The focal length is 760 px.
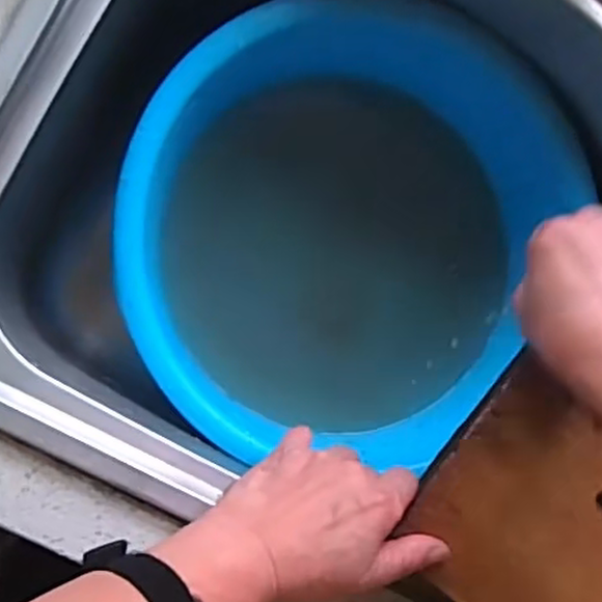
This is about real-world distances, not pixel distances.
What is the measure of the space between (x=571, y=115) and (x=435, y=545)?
31.5 cm

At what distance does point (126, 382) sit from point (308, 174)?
211 mm

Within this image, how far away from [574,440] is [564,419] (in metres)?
0.01

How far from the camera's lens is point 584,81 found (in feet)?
1.73

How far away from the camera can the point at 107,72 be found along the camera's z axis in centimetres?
47.6

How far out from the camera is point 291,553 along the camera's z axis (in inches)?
14.90

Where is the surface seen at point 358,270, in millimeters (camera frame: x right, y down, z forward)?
(45, -23, 606)

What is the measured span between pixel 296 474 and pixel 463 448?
10.3 centimetres

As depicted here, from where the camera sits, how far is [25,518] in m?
0.40

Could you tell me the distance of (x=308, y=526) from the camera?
38.7 centimetres

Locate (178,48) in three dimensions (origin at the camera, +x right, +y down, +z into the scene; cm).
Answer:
(-8.2, -16.4, 51.0)

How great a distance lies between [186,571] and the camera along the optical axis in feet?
1.12

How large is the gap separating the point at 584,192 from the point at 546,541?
0.26m

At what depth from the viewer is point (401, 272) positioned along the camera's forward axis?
0.61 m

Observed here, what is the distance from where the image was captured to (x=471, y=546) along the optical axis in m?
0.44

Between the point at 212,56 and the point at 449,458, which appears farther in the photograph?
the point at 212,56

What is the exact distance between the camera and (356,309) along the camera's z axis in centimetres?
60.7

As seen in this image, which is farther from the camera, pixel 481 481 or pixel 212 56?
pixel 212 56

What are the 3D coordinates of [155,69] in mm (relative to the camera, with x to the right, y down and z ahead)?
(-98, -153, 517)

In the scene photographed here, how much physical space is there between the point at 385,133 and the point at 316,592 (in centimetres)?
35.8
